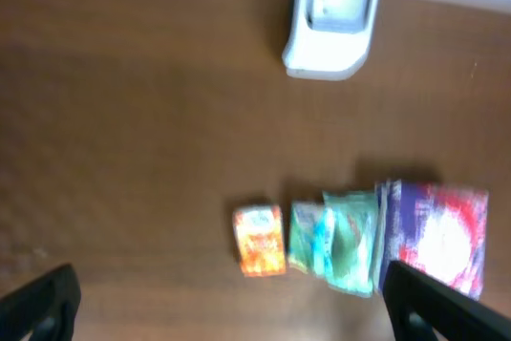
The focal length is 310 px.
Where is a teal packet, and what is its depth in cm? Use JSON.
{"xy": [349, 275], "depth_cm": 36.1}
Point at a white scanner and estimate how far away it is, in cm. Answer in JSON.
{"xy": [333, 20], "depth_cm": 34.2}
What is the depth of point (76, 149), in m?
0.37
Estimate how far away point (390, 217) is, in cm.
37.0
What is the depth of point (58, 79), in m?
0.37
